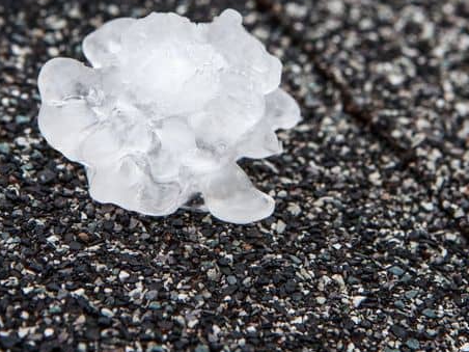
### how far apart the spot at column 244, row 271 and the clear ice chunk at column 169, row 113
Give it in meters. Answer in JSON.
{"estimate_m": 0.029}

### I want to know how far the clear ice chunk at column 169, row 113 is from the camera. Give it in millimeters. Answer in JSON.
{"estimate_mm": 246}

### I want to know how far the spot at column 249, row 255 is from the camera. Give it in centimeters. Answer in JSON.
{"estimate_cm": 24.4}

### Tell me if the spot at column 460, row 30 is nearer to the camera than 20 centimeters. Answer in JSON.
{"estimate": false}

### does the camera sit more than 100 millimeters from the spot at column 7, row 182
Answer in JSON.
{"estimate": true}

